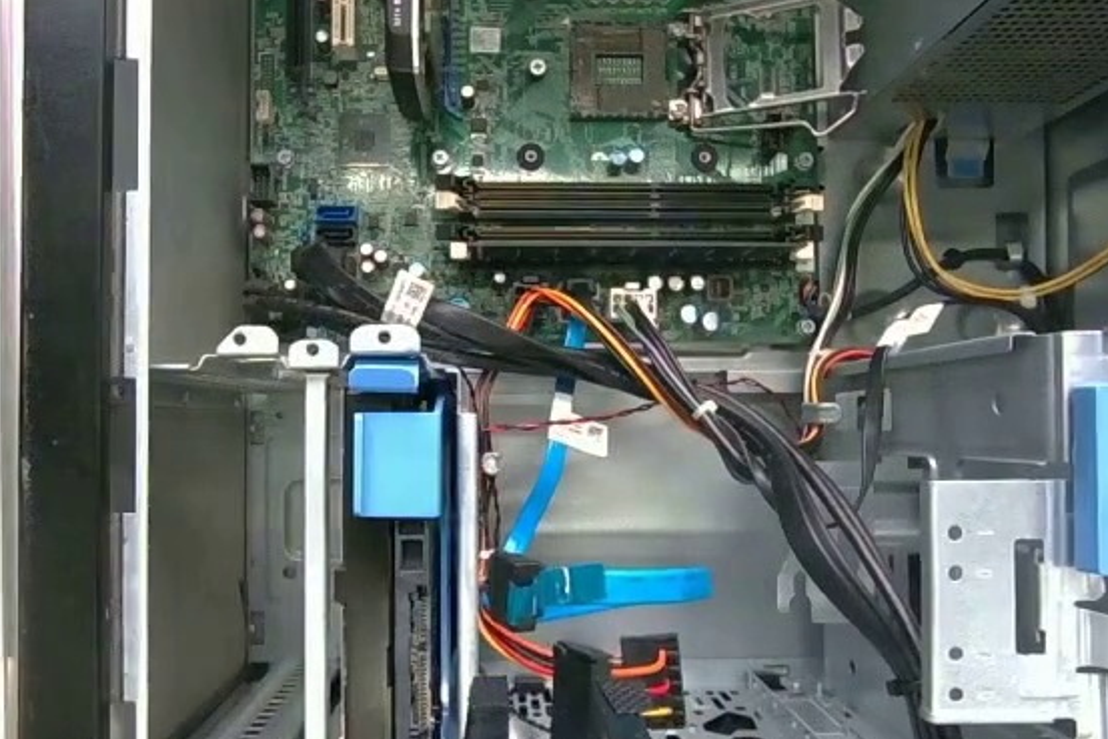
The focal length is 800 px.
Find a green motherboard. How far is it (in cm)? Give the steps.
Pixel: (554, 19)
Edge pixels: (251, 134), (810, 134)
Span in pixels = 810 - 251 = 559 px
Physical span ≈ 24.0 cm
Depth = focal length · physical span / span in pixels = 800 · 24.0 / 559 = 34.3 cm
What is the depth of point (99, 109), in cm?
18.2
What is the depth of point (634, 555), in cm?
35.7
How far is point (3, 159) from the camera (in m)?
0.358
